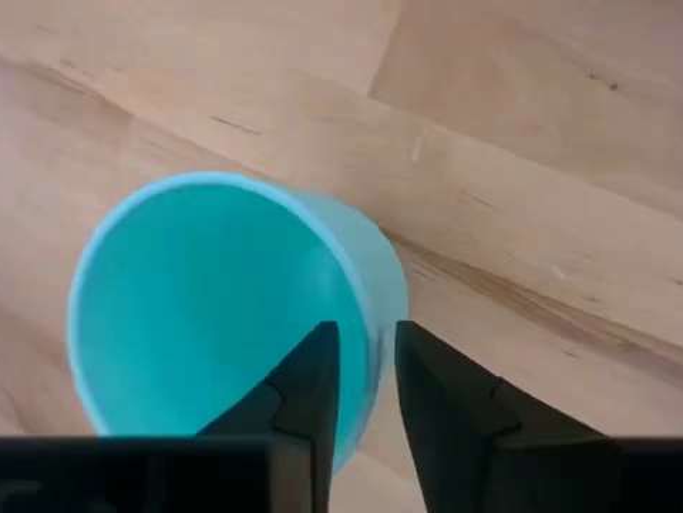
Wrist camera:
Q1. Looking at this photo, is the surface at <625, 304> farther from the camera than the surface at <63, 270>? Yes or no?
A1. No.

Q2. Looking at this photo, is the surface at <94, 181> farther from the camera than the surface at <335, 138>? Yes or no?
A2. Yes.

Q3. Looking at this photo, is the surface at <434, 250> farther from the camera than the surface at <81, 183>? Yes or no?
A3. No.

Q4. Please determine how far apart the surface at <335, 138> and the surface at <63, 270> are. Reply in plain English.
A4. They're about 161 millimeters apart.

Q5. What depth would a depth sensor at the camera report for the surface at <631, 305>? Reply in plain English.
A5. Roughly 178 millimeters.

